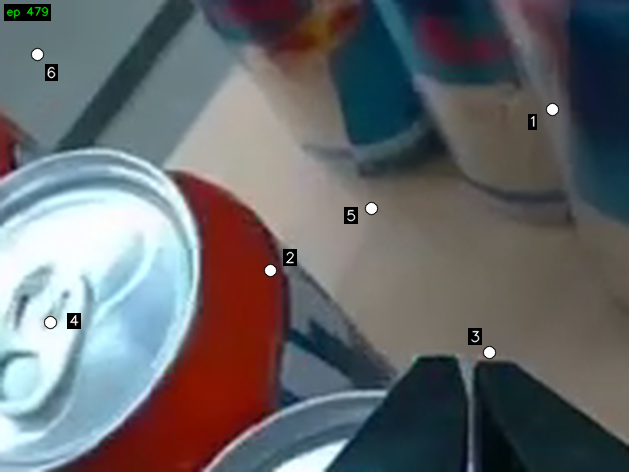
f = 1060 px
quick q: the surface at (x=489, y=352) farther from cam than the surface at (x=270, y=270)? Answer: Yes
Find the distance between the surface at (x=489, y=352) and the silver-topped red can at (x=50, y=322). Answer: 132 millimetres
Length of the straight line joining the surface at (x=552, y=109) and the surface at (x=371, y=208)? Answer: 124 millimetres
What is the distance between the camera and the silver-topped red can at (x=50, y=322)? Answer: 161 millimetres
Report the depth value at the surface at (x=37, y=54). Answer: 1932 millimetres
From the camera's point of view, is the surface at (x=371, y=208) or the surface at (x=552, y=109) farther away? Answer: The surface at (x=371, y=208)
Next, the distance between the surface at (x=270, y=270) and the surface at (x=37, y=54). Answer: 1862 millimetres
